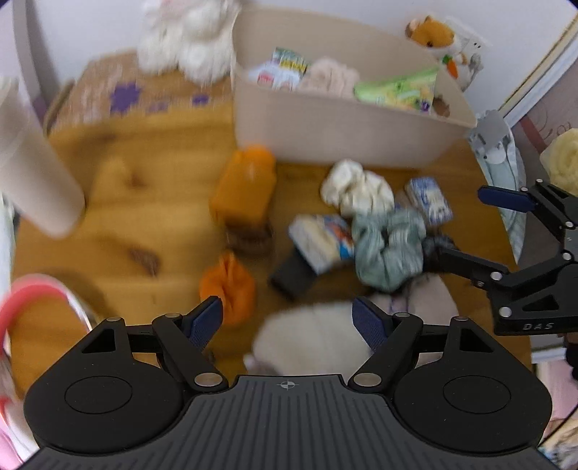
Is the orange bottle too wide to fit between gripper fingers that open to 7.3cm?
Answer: No.
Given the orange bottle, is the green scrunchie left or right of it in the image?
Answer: right
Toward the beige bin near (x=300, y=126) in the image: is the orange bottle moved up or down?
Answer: up
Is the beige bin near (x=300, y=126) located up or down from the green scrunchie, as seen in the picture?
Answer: up
